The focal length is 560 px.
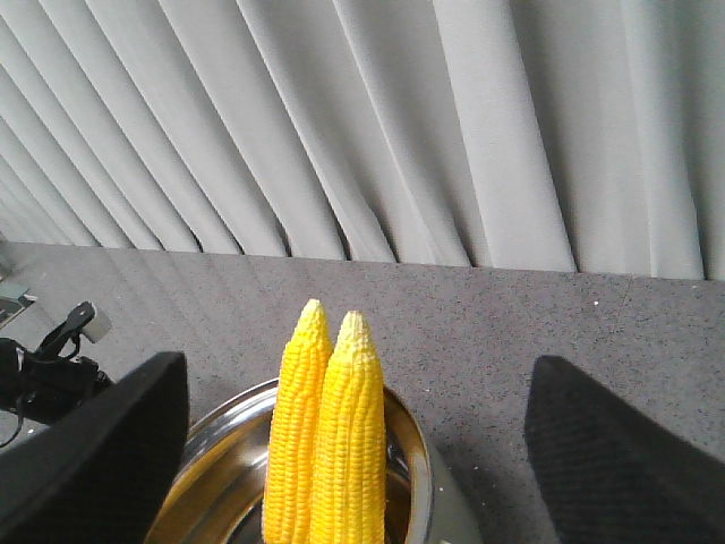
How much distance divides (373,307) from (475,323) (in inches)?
6.10

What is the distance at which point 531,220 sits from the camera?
2.008ft

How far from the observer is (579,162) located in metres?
0.56

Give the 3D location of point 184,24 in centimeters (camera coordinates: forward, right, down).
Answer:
(69.2, -21.9, -28.3)

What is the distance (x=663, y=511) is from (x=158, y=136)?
3.120 ft

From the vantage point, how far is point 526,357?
0.57 meters

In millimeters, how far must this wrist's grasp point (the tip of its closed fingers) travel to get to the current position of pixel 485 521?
375

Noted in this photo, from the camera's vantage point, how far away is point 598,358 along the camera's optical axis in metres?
0.55

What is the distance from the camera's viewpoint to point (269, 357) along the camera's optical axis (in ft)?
2.46

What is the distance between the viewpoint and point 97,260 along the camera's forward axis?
132.3cm

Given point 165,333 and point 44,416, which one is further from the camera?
point 165,333

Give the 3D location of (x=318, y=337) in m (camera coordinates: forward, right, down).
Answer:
(0.420, -0.033, 0.060)

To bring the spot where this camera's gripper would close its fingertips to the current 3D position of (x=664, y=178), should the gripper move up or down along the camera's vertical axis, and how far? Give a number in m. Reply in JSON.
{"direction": "up", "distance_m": 0.099}

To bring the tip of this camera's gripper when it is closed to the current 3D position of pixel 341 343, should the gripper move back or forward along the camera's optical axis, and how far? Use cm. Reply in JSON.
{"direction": "forward", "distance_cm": 27.0}

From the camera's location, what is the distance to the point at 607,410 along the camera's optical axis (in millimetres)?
93

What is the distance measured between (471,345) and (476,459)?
15.5cm

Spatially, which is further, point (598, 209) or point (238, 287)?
point (238, 287)

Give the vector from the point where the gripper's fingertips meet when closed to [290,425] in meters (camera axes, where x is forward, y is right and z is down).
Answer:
(0.285, -0.052, 0.091)

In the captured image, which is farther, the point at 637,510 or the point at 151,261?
the point at 151,261

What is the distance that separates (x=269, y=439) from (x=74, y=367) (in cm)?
22.2

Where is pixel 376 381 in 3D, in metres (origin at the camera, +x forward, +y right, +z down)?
(0.384, 0.009, 0.085)

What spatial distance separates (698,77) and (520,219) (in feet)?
0.71

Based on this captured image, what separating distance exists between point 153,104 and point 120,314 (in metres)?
0.40

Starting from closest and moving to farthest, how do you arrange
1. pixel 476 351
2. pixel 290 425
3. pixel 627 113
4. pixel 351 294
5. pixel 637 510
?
pixel 637 510 → pixel 290 425 → pixel 627 113 → pixel 476 351 → pixel 351 294

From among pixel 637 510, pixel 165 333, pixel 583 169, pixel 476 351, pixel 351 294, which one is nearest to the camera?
pixel 637 510

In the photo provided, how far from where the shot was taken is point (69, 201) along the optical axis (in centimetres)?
126.3

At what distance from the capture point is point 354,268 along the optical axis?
86.0 cm
